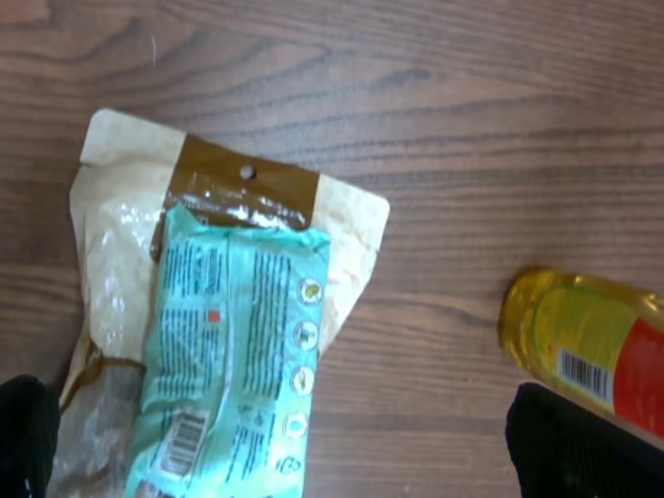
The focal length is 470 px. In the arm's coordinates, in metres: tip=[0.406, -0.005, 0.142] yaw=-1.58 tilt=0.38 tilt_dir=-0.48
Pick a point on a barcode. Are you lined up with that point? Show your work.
Barcode: pixel (588, 377)
Going straight down, the gripper lands at: (229, 287)
Gap right in the image ≈ 0.170 m
Gap up in the image ≈ -0.047 m
Image right, in the arm's axes = (cos(yaw), sin(yaw)) = (cos(-1.58), sin(-1.58)) = (-0.009, -1.000)
Image up, in the arm's axes = (-sin(yaw), cos(yaw)) = (1.000, -0.009)
Move = gap right * image right + gap up * image up = 0.170 * (-0.009, -1.000) + (-0.047) * (1.000, -0.009) = (-0.049, -0.170) m
Target = tip + move = (0.406, -0.005) + (-0.049, -0.170) = (0.357, -0.175) m
Distance to move = sqrt((-0.049)^2 + (-0.170)^2) = 0.177 m
Lined up (within 0.02 m)? 0.177 >= 0.02, so no
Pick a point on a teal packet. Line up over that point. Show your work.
Teal packet: pixel (219, 446)
Going straight down, the gripper lands at: (229, 287)
Gap right in the image ≈ -0.006 m
Gap up in the image ≈ -0.066 m
Image right, in the arm's axes = (cos(yaw), sin(yaw)) = (cos(-1.58), sin(-1.58)) = (-0.009, -1.000)
Image up, in the arm's axes = (-sin(yaw), cos(yaw)) = (1.000, -0.009)
Move = gap right * image right + gap up * image up = -0.006 * (-0.009, -1.000) + (-0.066) * (1.000, -0.009) = (-0.066, 0.007) m
Target = tip + move = (0.406, -0.005) + (-0.066, 0.007) = (0.340, 0.002) m
Distance to move = sqrt((-0.066)^2 + 0.007^2) = 0.066 m
Lined up before moving (within 0.02 m)? 0.066 >= 0.02, so no
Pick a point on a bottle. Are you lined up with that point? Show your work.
Bottle: pixel (619, 353)
Going straight down, the gripper lands at: (229, 287)
Gap right in the image ≈ 0.174 m
Gap up in the image ≈ -0.032 m
Image right, in the arm's axes = (cos(yaw), sin(yaw)) = (cos(-1.58), sin(-1.58)) = (-0.009, -1.000)
Image up, in the arm's axes = (-sin(yaw), cos(yaw)) = (1.000, -0.009)
Move = gap right * image right + gap up * image up = 0.174 * (-0.009, -1.000) + (-0.032) * (1.000, -0.009) = (-0.034, -0.174) m
Target = tip + move = (0.406, -0.005) + (-0.034, -0.174) = (0.372, -0.179) m
Distance to move = sqrt((-0.034)^2 + (-0.174)^2) = 0.177 m
Lined up (within 0.02 m)? 0.177 >= 0.02, so no
